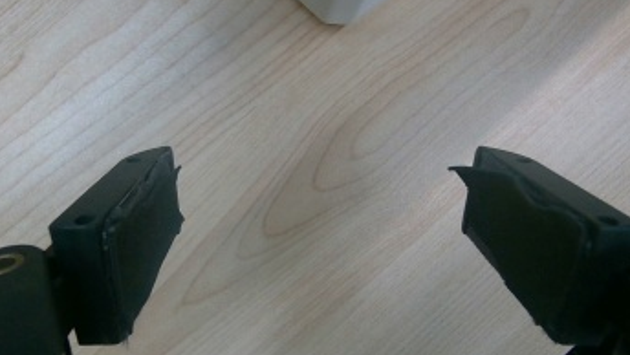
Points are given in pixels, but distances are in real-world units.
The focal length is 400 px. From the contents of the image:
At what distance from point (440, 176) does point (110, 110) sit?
151 millimetres

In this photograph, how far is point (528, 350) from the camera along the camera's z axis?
18.8 centimetres

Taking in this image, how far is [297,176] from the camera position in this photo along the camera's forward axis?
0.178 meters

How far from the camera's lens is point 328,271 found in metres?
0.179

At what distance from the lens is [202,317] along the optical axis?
174mm

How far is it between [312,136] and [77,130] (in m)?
0.103

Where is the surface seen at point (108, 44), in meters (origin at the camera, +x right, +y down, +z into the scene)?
(-0.091, -0.059, 0.170)

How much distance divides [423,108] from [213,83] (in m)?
0.096

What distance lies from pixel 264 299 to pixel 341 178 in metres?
0.064

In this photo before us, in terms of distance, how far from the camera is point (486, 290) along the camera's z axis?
186mm

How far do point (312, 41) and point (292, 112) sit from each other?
0.110 ft

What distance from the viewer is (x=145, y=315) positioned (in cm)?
17.1

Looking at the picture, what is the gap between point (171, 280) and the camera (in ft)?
0.566

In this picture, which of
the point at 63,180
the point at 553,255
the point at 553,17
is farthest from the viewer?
the point at 553,17

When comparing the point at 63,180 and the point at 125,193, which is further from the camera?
the point at 63,180

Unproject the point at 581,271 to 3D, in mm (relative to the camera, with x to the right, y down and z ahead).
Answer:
(46, 16, 71)

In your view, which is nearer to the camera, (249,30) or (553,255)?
(553,255)

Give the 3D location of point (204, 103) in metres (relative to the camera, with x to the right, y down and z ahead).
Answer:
(-0.049, -0.033, 0.174)

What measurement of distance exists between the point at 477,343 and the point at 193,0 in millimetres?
202

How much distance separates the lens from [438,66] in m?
0.184

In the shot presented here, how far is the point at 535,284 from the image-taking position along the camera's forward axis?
81mm

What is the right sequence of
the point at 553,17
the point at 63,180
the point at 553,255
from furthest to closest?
the point at 553,17 → the point at 63,180 → the point at 553,255
